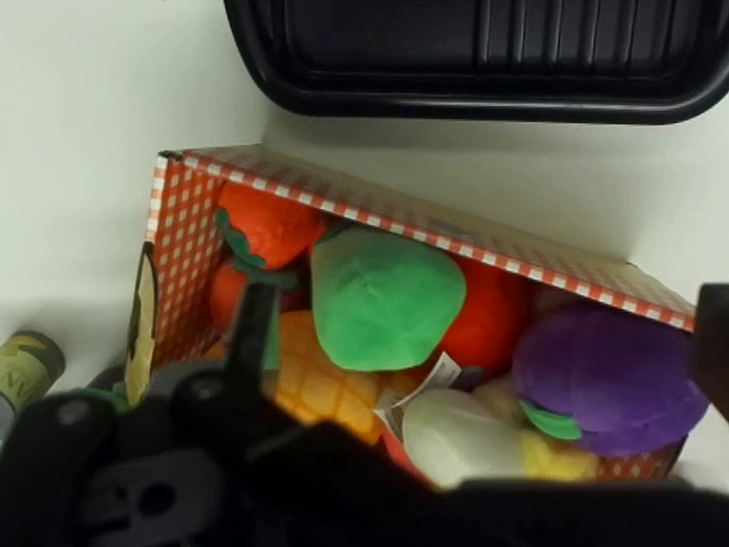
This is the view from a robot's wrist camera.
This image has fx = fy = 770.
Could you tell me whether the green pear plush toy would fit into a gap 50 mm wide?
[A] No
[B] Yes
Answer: A
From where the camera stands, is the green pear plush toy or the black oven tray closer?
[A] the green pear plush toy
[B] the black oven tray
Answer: A
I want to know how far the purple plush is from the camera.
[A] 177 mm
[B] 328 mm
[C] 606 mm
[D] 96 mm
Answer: B
